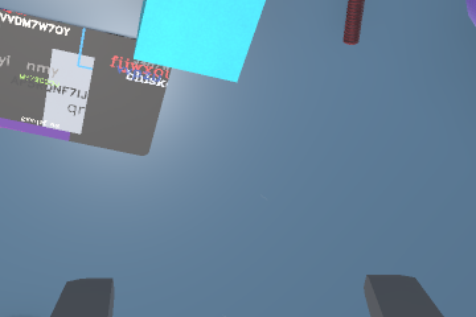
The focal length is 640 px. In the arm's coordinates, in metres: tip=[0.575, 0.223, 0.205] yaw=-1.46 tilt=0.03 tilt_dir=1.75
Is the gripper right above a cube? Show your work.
Cube: at (201, 1)
Going straight down, the gripper lands at: (219, 20)
Gap right in the image ≈ -0.005 m
Gap up in the image ≈ 0.007 m
Image right, in the arm's axes = (cos(yaw), sin(yaw)) = (cos(-1.46), sin(-1.46)) = (0.111, -0.994)
Image up, in the arm's axes = (-sin(yaw), cos(yaw)) = (0.994, 0.111)
Move = gap right * image right + gap up * image up = -0.005 * (0.111, -0.994) + 0.007 * (0.994, 0.111) = (0.006, 0.006) m
Goal = tip + move = (0.575, 0.223) + (0.006, 0.006) = (0.581, 0.229) m
Length of the move = sqrt(0.006^2 + 0.006^2) = 0.008 m
Lined up (within 0.02 m)? 0.008 < 0.02, so yes
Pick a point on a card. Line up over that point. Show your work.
Card: at (52, 78)
Going straight down, the gripper lands at: (219, 20)
Gap right in the image ≈ -0.065 m
Gap up in the image ≈ -0.041 m
Image right, in the arm's axes = (cos(yaw), sin(yaw)) = (cos(-1.46), sin(-1.46)) = (0.111, -0.994)
Image up, in the arm's axes = (-sin(yaw), cos(yaw)) = (0.994, 0.111)
Move = gap right * image right + gap up * image up = -0.065 * (0.111, -0.994) + (-0.041) * (0.994, 0.111) = (-0.048, 0.060) m
Goal = tip + move = (0.575, 0.223) + (-0.048, 0.060) = (0.527, 0.283) m
Length of the move = sqrt((-0.048)^2 + 0.060^2) = 0.077 m
Lined up to begin with (within 0.02 m)? 0.077 >= 0.02, so no
